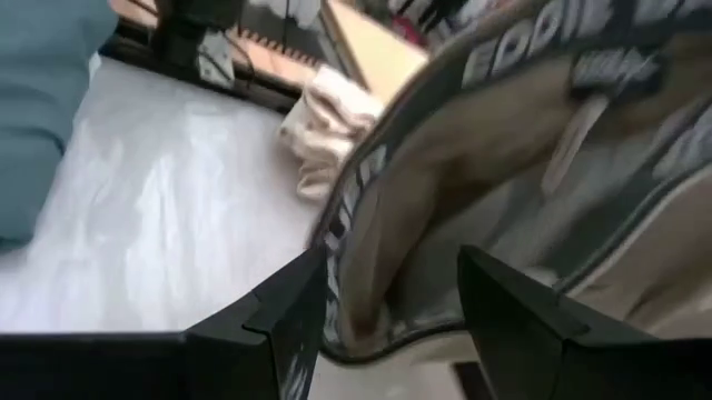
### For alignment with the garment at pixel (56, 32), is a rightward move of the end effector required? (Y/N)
N

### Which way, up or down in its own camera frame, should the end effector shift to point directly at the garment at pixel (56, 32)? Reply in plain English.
To point straight at the garment at pixel (56, 32), the robot's hand shifts in its camera picture up.

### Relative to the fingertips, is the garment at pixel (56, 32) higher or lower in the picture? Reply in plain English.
The garment at pixel (56, 32) is higher in the picture.

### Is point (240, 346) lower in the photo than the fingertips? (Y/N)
Y.

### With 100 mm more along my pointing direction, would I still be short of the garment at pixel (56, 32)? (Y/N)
Y

